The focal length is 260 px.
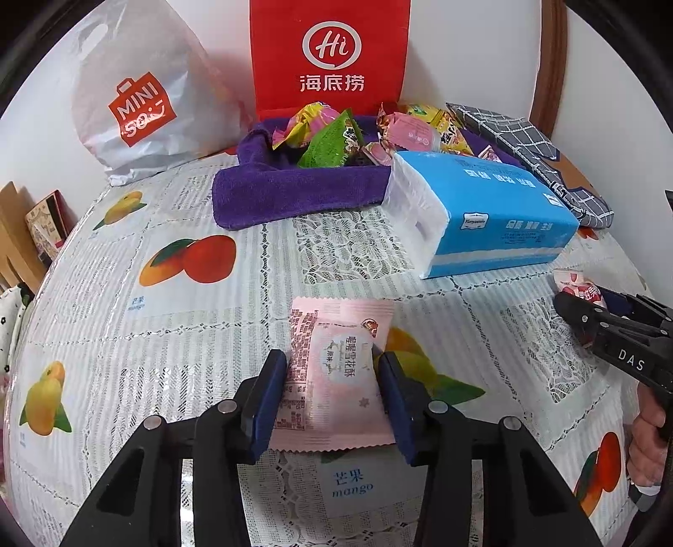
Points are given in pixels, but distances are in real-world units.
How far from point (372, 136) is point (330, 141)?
17.0 centimetres

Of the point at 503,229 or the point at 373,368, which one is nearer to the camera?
the point at 373,368

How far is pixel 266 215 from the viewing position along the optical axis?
0.194 meters

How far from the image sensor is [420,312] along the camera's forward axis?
14.7 cm

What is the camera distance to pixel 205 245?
181 millimetres

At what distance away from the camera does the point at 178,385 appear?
0.113 meters

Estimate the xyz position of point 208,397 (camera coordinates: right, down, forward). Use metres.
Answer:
(-0.061, 0.052, 0.111)

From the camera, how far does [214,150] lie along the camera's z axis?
0.313 meters

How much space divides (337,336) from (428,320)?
0.059 m

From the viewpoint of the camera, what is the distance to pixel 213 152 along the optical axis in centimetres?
31.4

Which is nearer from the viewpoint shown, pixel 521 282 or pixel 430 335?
pixel 430 335

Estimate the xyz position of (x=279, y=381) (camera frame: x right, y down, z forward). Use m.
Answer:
(-0.021, 0.036, 0.100)

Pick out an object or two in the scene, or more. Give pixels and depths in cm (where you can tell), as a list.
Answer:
- tablecloth (105,269)
- pink snack packet (337,375): 10.6 cm
- green wrapper (330,143): 20.2 cm
- purple towel (290,189): 18.4 cm

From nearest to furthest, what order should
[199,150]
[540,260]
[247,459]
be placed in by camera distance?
[247,459], [540,260], [199,150]

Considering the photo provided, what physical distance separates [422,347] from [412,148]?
0.501ft

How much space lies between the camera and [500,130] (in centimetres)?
36.3

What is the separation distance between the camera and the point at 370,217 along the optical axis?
204 millimetres

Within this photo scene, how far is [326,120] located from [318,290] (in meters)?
0.194
